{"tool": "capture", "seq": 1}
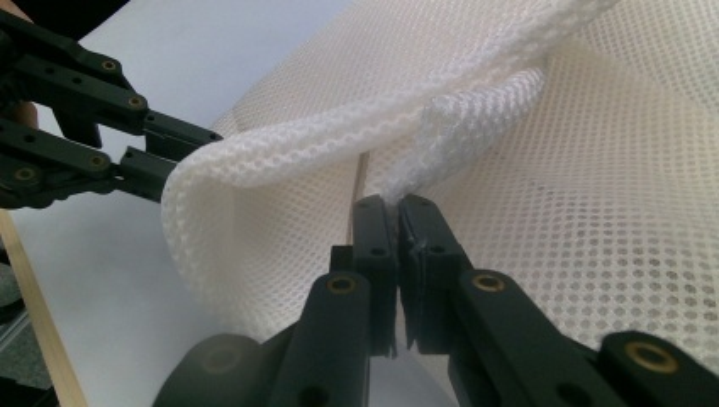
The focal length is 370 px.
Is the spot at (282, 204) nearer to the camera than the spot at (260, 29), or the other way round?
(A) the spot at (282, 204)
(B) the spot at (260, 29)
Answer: A
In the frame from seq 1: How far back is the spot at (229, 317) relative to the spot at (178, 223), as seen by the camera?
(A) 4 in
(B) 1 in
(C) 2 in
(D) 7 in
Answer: B
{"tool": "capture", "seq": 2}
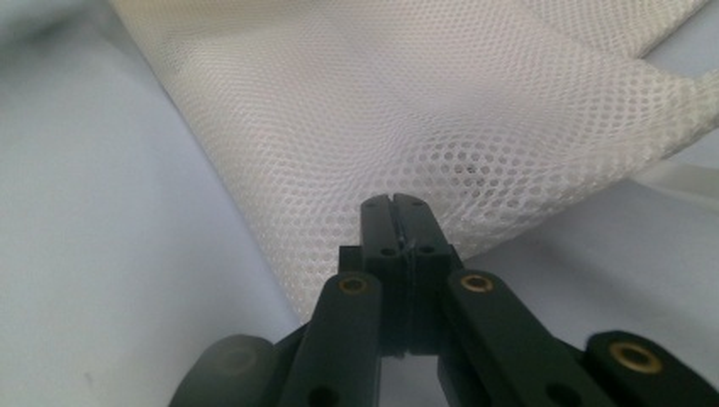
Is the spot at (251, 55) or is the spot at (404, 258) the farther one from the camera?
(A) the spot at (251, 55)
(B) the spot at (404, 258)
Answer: A
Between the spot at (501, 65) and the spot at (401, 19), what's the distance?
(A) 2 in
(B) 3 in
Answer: B
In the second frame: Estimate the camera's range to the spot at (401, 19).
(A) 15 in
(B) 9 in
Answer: B
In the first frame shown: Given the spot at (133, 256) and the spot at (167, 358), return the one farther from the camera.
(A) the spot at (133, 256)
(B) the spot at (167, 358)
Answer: A
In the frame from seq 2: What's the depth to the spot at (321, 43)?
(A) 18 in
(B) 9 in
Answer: B
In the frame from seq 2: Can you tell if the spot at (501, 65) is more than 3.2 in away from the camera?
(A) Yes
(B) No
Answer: A
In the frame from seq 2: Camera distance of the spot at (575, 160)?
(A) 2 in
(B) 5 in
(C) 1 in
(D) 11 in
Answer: B
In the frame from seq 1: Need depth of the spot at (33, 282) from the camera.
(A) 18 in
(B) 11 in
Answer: B
